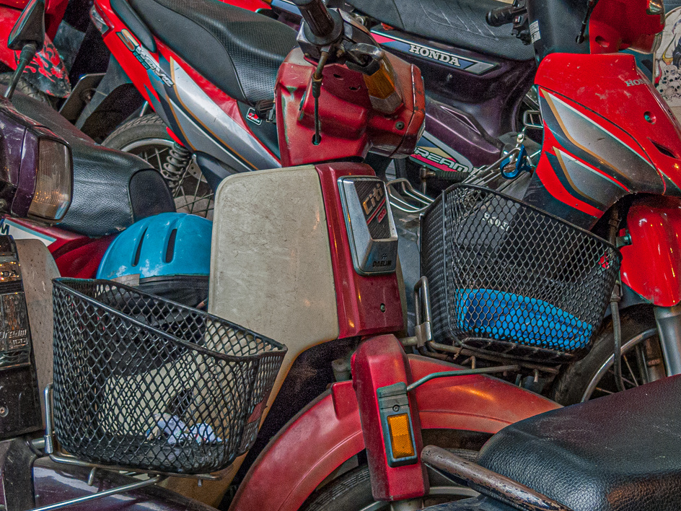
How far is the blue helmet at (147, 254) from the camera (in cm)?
163.1
